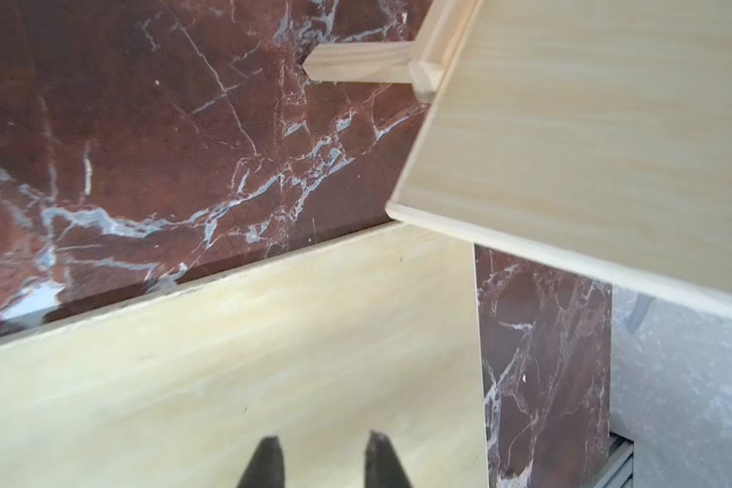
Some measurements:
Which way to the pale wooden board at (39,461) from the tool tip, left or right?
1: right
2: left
2: left
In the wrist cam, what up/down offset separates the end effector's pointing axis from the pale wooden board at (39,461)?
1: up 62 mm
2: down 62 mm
2: down 62 mm
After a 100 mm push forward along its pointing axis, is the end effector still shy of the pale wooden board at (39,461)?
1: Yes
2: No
2: No
